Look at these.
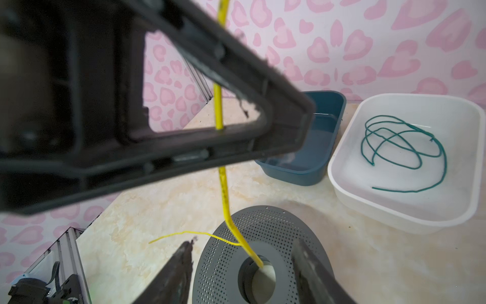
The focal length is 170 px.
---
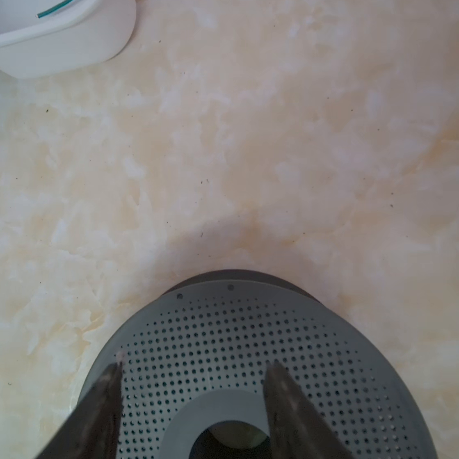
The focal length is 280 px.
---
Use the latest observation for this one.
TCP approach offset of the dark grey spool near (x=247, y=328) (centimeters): 5.0
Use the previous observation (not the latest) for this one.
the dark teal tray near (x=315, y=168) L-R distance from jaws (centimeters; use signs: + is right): 13.5
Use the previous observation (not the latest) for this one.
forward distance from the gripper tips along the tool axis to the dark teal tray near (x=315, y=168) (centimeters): 19.5
